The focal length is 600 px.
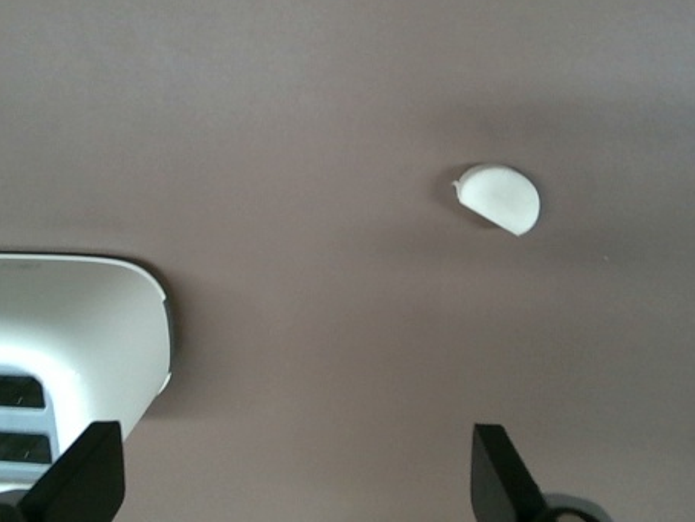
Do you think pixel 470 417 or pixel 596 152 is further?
pixel 470 417

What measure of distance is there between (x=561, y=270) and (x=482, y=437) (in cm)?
39.1

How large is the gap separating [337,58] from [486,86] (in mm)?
119

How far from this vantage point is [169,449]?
22.26 inches

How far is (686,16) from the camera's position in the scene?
1.453 feet

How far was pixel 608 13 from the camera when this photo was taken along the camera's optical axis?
1.456ft

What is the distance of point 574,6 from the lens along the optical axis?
443mm

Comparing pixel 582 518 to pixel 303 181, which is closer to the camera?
pixel 582 518

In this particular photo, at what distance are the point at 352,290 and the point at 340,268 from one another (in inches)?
0.86

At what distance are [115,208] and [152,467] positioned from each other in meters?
0.253

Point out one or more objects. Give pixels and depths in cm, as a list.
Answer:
- bun (501, 199): 45.0 cm
- white toaster (9, 351): 36.5 cm

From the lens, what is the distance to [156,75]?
1.529 feet

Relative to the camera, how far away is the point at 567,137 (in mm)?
471

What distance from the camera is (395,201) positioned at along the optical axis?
49.1cm

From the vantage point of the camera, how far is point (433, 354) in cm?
52.9

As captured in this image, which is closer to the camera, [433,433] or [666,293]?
[666,293]

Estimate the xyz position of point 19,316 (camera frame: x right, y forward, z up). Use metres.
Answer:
(-0.217, 0.387, -0.036)

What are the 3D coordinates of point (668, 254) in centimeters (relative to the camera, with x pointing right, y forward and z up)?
(26.6, 49.7, 0.5)
